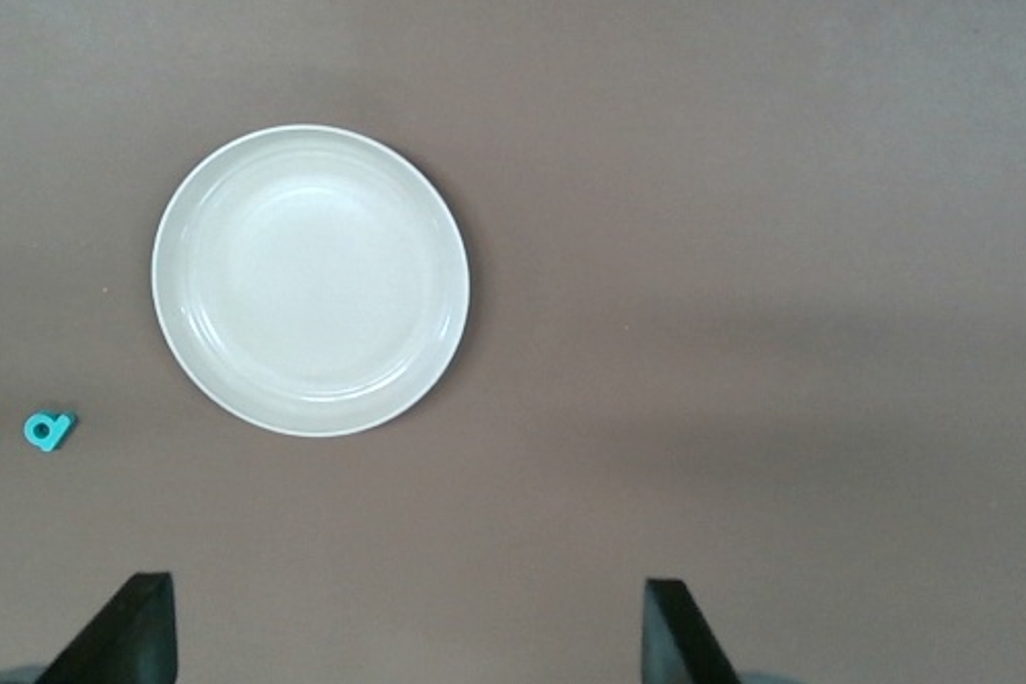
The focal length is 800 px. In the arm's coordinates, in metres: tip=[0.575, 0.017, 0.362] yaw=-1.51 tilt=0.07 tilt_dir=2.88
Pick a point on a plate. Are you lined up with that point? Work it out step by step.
Plate: at (310, 262)
Going straight down, the gripper lands at: (458, 299)
Gap right in the image ~ -0.096 m
Gap up in the image ~ 0.022 m
Image right, in the arm's axes = (cos(yaw), sin(yaw)) = (cos(-1.51), sin(-1.51)) = (0.061, -0.998)
Image up, in the arm's axes = (-sin(yaw), cos(yaw)) = (0.998, 0.061)
Move = gap right * image right + gap up * image up = -0.096 * (0.061, -0.998) + 0.022 * (0.998, 0.061) = (0.016, 0.097) m
Target = tip + move = (0.575, 0.017) + (0.016, 0.097) = (0.591, 0.114) m
Distance to move = sqrt(0.016**2 + 0.097**2) = 0.098 m
Lined up (within 0.02 m)? 0.098 >= 0.02, so no
